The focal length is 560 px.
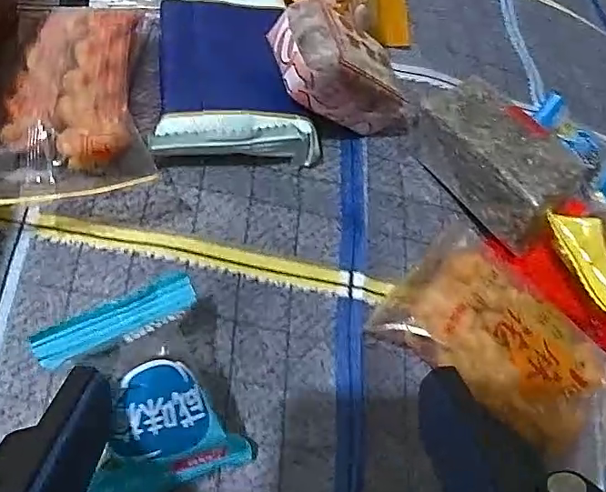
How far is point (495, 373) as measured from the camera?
0.16 metres

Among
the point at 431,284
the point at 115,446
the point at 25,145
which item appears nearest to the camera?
the point at 115,446

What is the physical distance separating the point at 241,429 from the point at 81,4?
0.585 feet

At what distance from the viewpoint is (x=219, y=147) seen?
175 millimetres

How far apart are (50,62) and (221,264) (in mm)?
87

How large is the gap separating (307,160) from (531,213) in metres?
0.08

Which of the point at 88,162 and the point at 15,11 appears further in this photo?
the point at 15,11

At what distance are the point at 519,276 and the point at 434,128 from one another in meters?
0.06

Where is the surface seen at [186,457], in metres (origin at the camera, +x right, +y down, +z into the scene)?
(-0.027, 0.050, 0.123)

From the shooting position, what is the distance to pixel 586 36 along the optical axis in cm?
31.5

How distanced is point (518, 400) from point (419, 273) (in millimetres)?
51

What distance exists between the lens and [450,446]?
9.6 cm

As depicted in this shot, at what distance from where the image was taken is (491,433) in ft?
0.29

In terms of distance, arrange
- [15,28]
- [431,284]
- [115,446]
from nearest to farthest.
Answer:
[115,446] < [431,284] < [15,28]

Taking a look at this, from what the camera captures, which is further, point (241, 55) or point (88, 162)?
point (241, 55)

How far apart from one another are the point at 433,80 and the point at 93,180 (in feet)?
0.52

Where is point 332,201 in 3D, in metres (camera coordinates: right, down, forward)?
(0.010, -0.015, 0.190)

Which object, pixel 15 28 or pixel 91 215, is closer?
pixel 91 215

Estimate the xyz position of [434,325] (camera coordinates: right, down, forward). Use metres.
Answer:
(0.039, 0.023, 0.161)

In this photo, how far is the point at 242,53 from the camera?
7.56 inches

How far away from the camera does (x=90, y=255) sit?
156 millimetres

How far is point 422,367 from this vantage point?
0.559 feet

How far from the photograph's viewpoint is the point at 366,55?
0.612 feet
